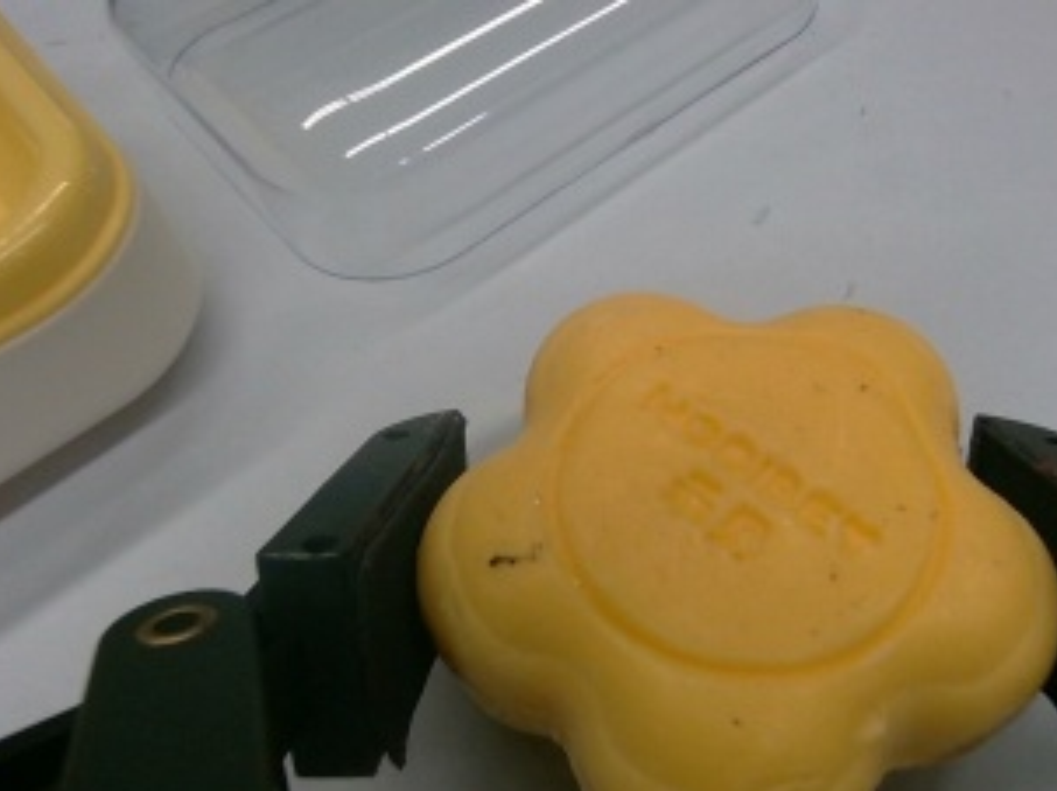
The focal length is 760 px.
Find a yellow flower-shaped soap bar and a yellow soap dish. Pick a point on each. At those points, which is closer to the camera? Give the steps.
Yellow flower-shaped soap bar: at (740, 596), depth ≈ 6.0 cm
Yellow soap dish: at (43, 320), depth ≈ 9.6 cm
Depths: 6.0 < 9.6
Answer: yellow flower-shaped soap bar
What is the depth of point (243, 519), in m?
0.112
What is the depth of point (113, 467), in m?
0.117
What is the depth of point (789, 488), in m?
0.064
